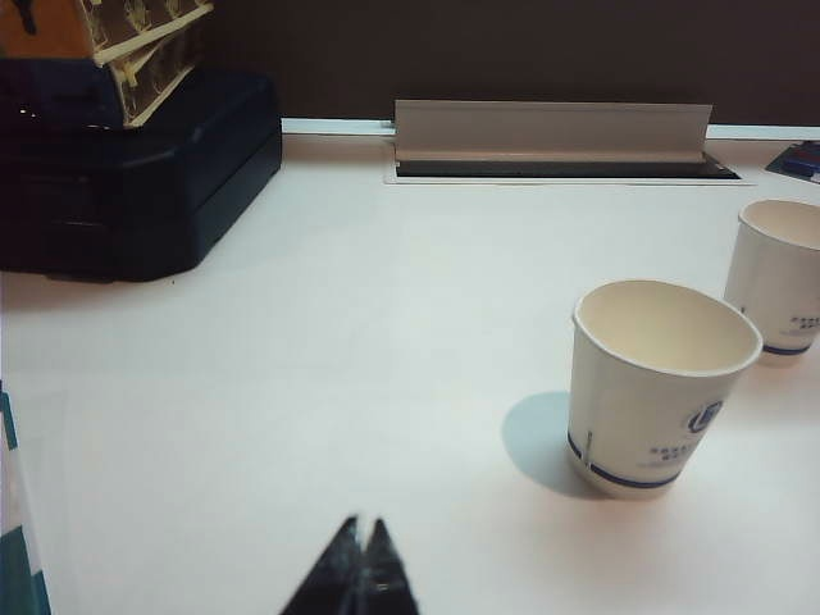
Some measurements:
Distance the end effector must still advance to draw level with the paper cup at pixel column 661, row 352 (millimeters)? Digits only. 177
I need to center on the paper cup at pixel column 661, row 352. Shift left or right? right
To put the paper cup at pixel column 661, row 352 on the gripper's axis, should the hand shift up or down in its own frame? down
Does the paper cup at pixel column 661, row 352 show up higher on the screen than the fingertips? yes
